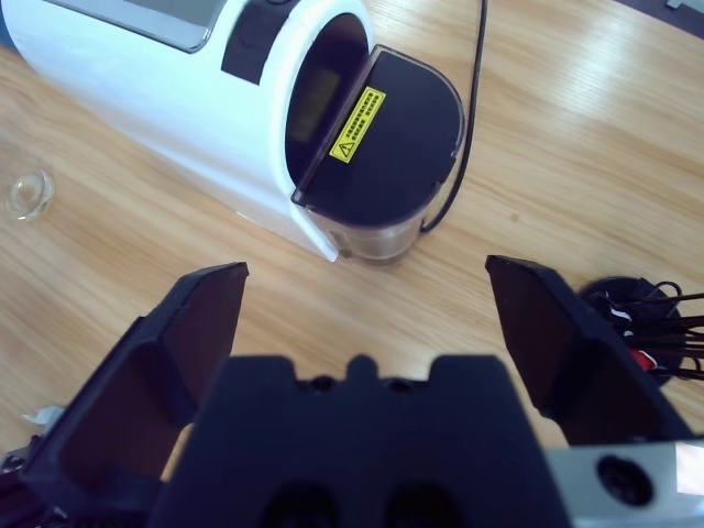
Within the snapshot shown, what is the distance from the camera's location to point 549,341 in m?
0.085

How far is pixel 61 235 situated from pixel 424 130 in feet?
1.415

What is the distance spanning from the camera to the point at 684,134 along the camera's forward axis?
1.087 feet

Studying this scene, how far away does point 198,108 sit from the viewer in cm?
15.0

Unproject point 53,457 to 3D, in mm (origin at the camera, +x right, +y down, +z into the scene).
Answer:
(-49, 28, 50)

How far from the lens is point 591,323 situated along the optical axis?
0.075 metres

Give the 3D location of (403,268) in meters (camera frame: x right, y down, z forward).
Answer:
(0.043, -0.011, 0.337)

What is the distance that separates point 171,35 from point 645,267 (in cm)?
41.4

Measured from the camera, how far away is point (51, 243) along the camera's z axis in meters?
0.373

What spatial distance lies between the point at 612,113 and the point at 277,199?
14.65 inches

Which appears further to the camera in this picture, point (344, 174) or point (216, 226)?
point (216, 226)

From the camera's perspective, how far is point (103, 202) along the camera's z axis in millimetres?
374

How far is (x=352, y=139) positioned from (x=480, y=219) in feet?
0.665

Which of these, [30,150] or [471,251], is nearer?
[471,251]

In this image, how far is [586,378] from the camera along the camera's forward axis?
0.075 meters

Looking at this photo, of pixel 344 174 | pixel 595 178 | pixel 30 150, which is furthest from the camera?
pixel 30 150

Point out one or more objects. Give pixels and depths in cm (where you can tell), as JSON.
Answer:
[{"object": "white coffee machine", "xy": [188, 99], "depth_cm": 14.9}, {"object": "black capsule stand", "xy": [644, 314], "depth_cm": 29.9}, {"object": "black cable", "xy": [471, 122]}]

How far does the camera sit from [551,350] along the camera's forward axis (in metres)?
0.083
